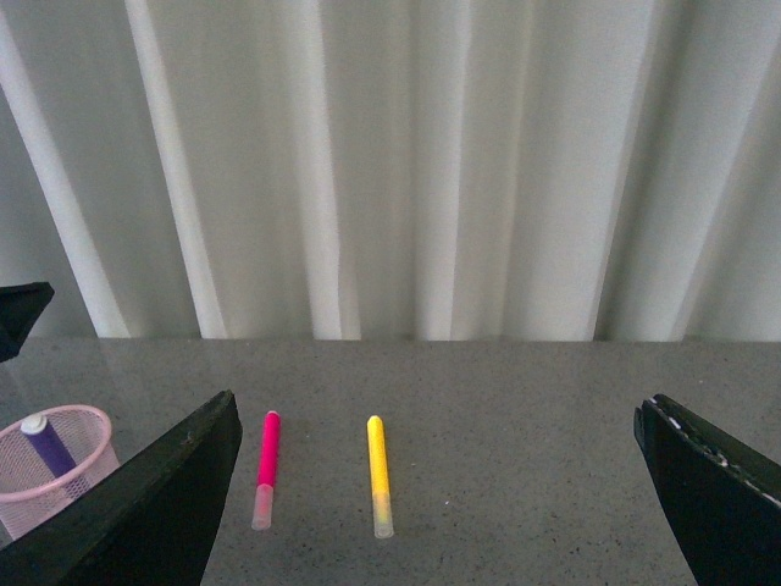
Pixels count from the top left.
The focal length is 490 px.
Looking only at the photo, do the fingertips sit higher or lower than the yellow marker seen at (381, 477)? The fingertips are higher in the photo.
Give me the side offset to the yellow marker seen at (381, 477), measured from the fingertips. Just about 1.7 cm left.
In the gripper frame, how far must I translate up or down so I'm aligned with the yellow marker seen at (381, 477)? That's 28.6 cm down, gripper frame.
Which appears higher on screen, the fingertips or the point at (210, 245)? In the image, the point at (210, 245) appears higher than the fingertips.
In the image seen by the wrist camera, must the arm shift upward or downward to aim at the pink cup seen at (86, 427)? Down.
